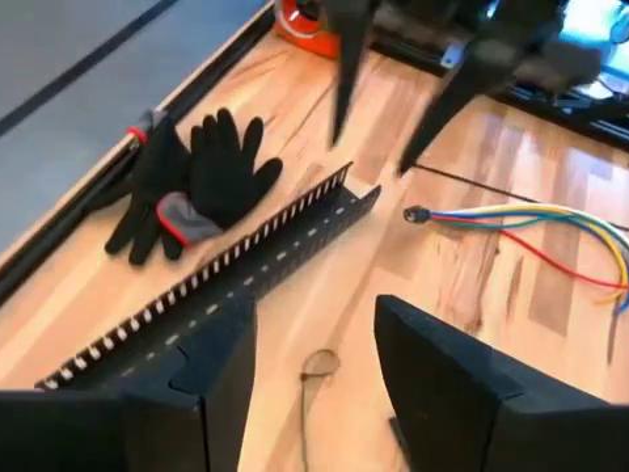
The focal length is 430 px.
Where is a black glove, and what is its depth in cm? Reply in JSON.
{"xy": [157, 176], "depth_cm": 49.4}
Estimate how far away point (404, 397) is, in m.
0.088
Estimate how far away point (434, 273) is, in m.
0.502
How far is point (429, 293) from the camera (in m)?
0.487
